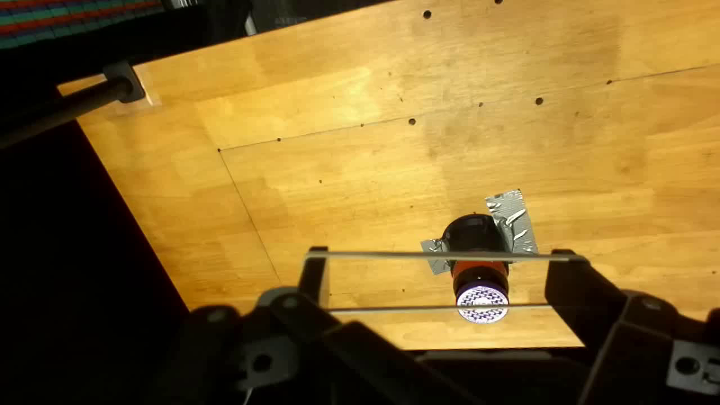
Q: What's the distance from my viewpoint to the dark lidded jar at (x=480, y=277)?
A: approx. 0.511 m
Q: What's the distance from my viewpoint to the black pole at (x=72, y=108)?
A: approx. 0.514 m
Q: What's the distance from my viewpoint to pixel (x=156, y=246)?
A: approx. 0.780 m
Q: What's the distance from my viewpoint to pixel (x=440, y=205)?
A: approx. 0.618 m
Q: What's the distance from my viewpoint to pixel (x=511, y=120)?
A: approx. 0.528 m
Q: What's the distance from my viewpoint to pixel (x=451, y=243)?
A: approx. 0.620 m
